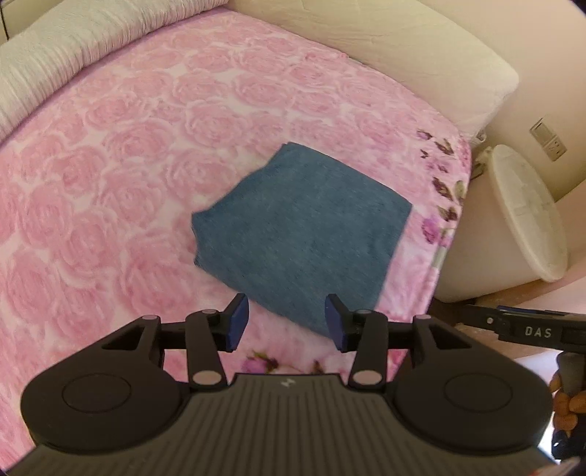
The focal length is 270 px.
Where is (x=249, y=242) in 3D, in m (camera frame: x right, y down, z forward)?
(-0.050, 0.012, 0.349)

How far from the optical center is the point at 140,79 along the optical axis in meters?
0.495

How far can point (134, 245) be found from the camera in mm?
356

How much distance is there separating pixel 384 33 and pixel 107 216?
2.583ft

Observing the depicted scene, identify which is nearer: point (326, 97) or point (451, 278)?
point (326, 97)

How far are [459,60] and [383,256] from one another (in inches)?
24.64

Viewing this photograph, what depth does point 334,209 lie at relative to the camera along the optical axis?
1.229 feet

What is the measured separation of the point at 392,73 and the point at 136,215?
0.732 meters

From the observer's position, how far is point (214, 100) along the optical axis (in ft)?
1.651

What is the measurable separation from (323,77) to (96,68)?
23.83 inches

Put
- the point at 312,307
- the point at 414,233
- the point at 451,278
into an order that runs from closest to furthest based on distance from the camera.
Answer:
the point at 312,307
the point at 414,233
the point at 451,278

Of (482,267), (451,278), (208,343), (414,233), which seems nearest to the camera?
(208,343)

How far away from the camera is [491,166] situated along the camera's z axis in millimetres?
601

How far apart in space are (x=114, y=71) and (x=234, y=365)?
705 millimetres

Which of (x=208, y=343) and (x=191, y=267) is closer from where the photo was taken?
(x=208, y=343)

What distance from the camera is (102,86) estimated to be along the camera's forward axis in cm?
46.5

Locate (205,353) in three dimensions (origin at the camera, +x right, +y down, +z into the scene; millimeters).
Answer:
(-24, 35, 72)

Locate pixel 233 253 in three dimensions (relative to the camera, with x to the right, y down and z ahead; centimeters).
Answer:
(-7.1, 2.5, 34.1)

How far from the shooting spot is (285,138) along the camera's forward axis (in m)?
0.493

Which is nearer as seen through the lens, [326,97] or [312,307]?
[312,307]

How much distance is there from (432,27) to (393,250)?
0.652 m

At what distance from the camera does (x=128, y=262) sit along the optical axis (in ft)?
1.127

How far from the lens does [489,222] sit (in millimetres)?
620
